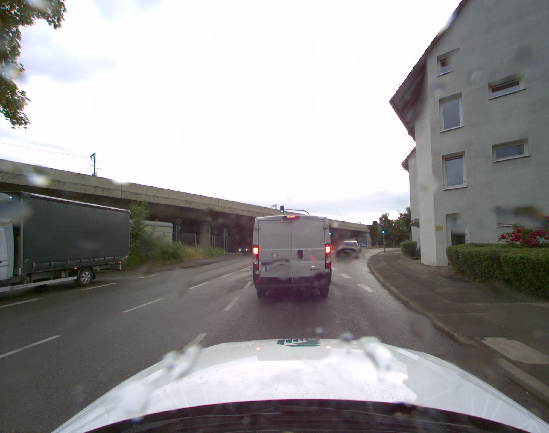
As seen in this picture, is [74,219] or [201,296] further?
[74,219]

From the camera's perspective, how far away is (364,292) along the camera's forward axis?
743 centimetres

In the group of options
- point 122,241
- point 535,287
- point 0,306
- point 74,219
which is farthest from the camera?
point 122,241

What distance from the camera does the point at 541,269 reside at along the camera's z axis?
503 cm

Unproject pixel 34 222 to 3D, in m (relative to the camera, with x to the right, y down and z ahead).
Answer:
(-7.48, 0.24, 8.99)

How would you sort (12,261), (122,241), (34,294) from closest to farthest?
(12,261)
(34,294)
(122,241)

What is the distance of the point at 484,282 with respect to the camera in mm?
7327

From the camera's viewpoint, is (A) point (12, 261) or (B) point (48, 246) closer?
(A) point (12, 261)

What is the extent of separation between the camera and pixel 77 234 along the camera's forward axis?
10578 mm

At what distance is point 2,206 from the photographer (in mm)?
8348

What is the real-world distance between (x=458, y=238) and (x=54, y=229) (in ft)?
62.2

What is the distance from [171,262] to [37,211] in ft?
37.3

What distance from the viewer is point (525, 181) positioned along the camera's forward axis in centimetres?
990

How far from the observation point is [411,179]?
2583 centimetres

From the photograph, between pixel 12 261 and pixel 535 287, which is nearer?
pixel 535 287

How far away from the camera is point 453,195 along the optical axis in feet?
37.7

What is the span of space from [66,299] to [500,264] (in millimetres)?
12178

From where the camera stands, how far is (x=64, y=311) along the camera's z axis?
260 inches

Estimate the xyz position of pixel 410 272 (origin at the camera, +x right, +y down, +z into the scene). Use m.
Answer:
(5.57, 2.28, 10.25)

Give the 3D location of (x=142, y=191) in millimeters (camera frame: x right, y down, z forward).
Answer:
(-13796, -2434, 29573)

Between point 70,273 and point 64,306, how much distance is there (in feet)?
14.4

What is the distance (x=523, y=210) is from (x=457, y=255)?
400cm

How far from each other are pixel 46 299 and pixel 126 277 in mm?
5458
